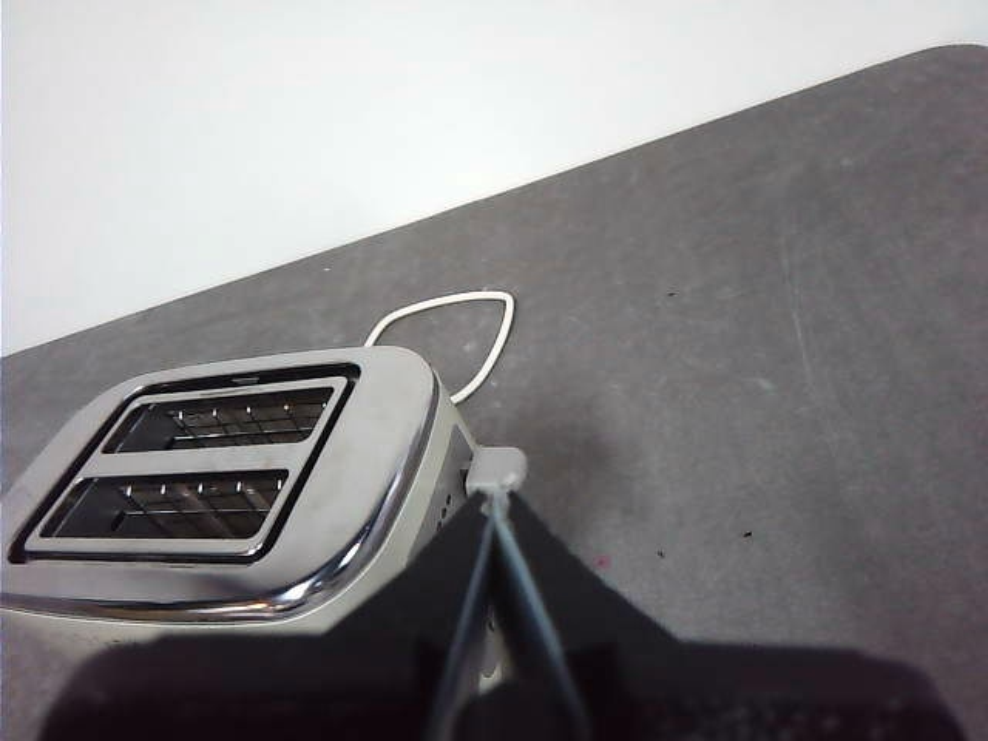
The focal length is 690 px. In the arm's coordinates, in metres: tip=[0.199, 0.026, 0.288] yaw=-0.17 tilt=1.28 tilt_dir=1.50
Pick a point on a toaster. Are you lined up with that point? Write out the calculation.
Toaster: at (230, 465)
Where the gripper would land, going straight down: below the image
Error right in the image ≈ -0.166 m
Error up in the image ≈ 0.139 m
Image right, in the arm's axes = (cos(yaw), sin(yaw)) = (cos(-0.17), sin(-0.17)) = (0.986, -0.169)
Image up, in the arm's axes = (-sin(yaw), cos(yaw)) = (0.169, 0.986)
Move = error right × image right + error up × image up = -0.166 × (0.986, -0.169) + 0.139 × (0.169, 0.986) = (-0.140, 0.165) m
Goal = tip + move = (0.199, 0.026) + (-0.140, 0.165) = (0.059, 0.191) m
Distance to move = √((-0.140)² + 0.165²) = 0.216 m
Lined up (within 0.02 m)? 0.216 ≥ 0.02, so no
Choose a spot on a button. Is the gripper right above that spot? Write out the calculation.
Button: at (496, 468)
Where the gripper would land, going straight down: below the image
Error right in the image ≈ -0.052 m
Error up in the image ≈ 0.147 m
Image right, in the arm's axes = (cos(yaw), sin(yaw)) = (cos(-0.17), sin(-0.17)) = (0.986, -0.169)
Image up, in the arm's axes = (-sin(yaw), cos(yaw)) = (0.169, 0.986)
Move = error right × image right + error up × image up = -0.052 × (0.986, -0.169) + 0.147 × (0.169, 0.986) = (-0.026, 0.154) m
Goal = tip + move = (0.199, 0.026) + (-0.026, 0.154) = (0.173, 0.180) m
Distance to move = √((-0.026)² + 0.154²) = 0.156 m
Lined up (within 0.02 m)? 0.156 ≥ 0.02, so no
